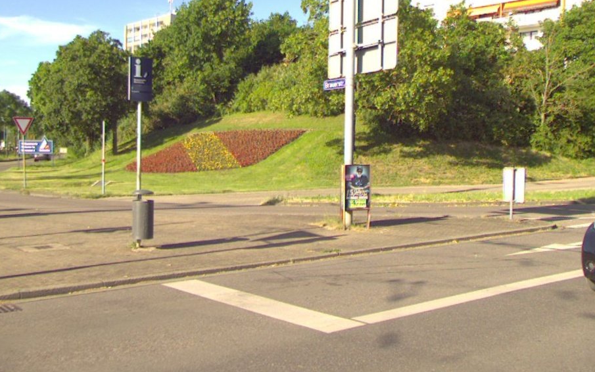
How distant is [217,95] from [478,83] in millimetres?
18312

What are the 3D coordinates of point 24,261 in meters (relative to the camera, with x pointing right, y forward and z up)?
(-3.86, 8.92, -1.03)

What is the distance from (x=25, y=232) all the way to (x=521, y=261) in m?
8.62

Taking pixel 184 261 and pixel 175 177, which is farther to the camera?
pixel 175 177

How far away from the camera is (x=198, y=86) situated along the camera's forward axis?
150 feet

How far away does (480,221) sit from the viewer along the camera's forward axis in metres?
14.3

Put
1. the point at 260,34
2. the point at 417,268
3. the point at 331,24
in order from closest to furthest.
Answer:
the point at 417,268 → the point at 331,24 → the point at 260,34

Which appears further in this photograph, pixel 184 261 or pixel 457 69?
pixel 457 69

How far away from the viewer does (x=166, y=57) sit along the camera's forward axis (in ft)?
159

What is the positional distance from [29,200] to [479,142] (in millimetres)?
26481

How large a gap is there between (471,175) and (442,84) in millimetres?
4549

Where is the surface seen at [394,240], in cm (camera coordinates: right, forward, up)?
(162, 1144, -89)

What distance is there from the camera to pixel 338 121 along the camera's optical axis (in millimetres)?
40066

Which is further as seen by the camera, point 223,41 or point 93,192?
point 223,41

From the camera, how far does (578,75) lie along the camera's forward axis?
147 feet

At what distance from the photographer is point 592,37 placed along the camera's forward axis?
4744 centimetres

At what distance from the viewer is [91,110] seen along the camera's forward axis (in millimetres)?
40507

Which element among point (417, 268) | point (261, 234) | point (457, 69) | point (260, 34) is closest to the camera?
point (417, 268)

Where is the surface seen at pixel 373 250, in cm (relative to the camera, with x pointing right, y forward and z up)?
(119, 1072, -99)

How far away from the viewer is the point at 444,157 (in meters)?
35.4

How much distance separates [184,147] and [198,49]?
10302mm

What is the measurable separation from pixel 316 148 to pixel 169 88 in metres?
20.0

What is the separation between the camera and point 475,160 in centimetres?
3650
